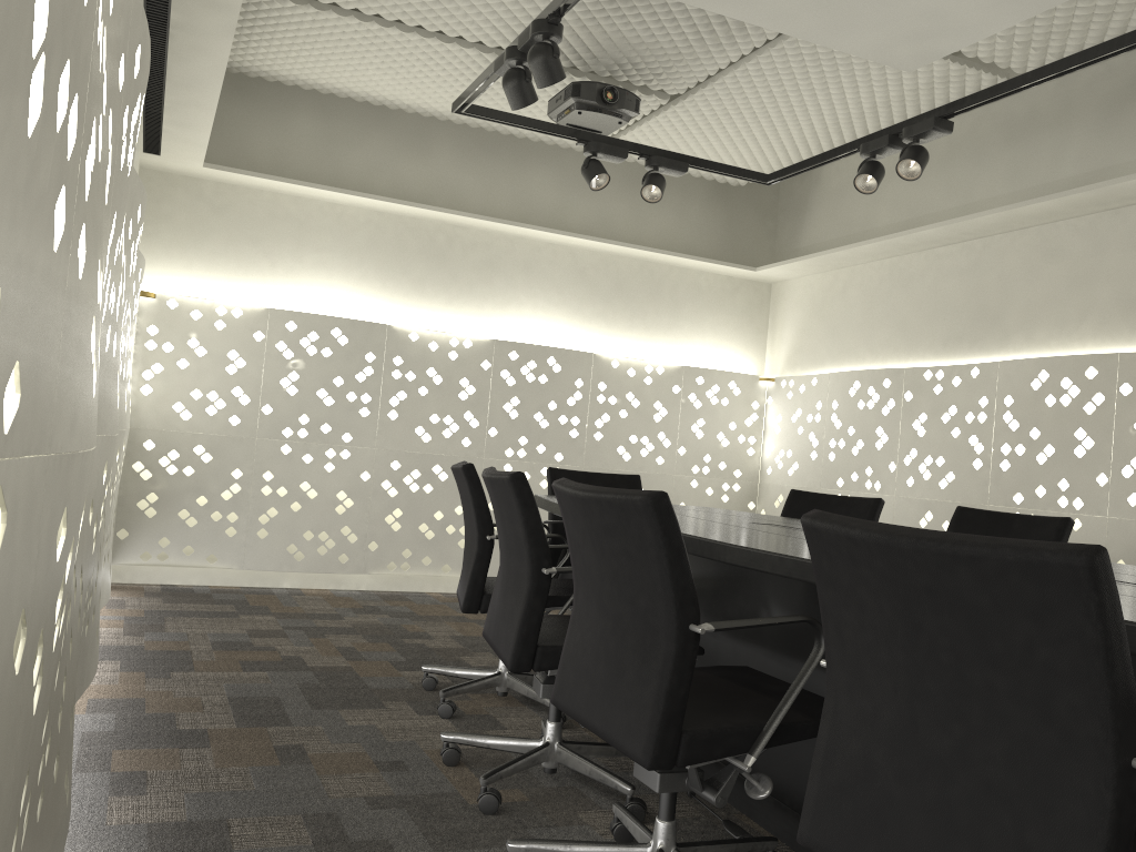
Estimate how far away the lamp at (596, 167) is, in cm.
395.8
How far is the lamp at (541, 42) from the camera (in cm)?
293.2
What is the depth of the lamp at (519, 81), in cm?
313.7
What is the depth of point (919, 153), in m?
3.375
